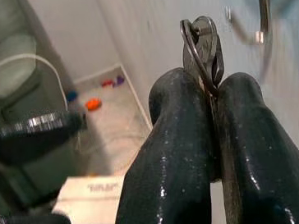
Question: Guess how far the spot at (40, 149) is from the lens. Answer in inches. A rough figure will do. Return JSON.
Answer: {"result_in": 10}

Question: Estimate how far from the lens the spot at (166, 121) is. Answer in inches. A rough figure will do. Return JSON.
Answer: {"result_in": 3}

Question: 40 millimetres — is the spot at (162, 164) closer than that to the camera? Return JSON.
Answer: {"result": false}

